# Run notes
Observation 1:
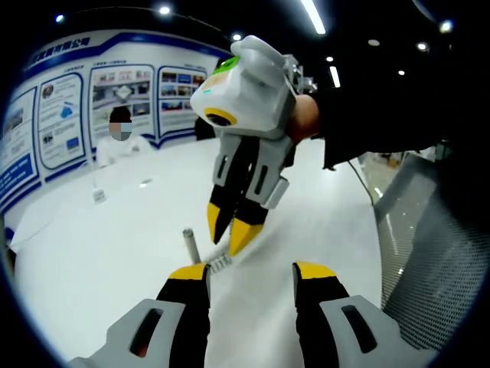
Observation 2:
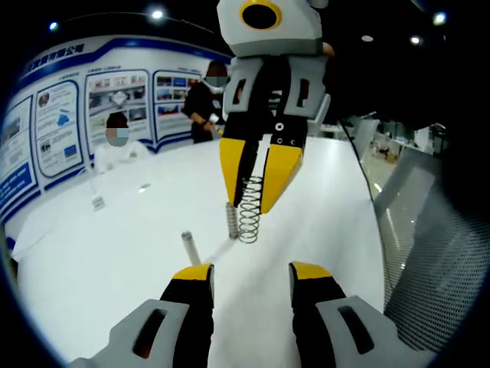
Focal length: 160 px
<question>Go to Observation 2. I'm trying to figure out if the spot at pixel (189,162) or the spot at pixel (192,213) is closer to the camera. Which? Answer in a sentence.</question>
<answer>Weighing the spot at pixel (189,162) against the spot at pixel (192,213) for camera distance, the nearer is the spot at pixel (192,213).</answer>
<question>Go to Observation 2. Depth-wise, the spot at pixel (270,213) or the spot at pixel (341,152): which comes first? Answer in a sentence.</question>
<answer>Weighing the spot at pixel (270,213) against the spot at pixel (341,152) for camera distance, the nearer is the spot at pixel (270,213).</answer>
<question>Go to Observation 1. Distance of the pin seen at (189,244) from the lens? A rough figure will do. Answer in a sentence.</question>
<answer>The pin seen at (189,244) has a depth from the camera of 15 centimeters.</answer>
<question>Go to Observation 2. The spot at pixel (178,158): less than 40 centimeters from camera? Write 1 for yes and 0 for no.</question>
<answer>0</answer>
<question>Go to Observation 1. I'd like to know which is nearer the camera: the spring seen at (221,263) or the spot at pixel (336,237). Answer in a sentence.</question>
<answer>When the spring seen at (221,263) and the spot at pixel (336,237) are compared by distance to the camera, the closer is the spring seen at (221,263).</answer>
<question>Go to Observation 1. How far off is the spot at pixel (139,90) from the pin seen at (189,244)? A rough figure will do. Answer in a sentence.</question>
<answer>The Euclidean distance from the pin seen at (189,244) to the spot at pixel (139,90) measures 227 centimeters.</answer>
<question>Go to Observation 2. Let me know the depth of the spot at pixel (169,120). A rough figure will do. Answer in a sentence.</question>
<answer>The spot at pixel (169,120) appears at a camera distance of 201 centimeters.</answer>
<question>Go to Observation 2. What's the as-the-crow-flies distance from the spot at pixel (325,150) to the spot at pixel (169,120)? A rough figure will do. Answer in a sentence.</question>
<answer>The vector from the spot at pixel (325,150) to the spot at pixel (169,120) has a length of 211 centimeters.</answer>
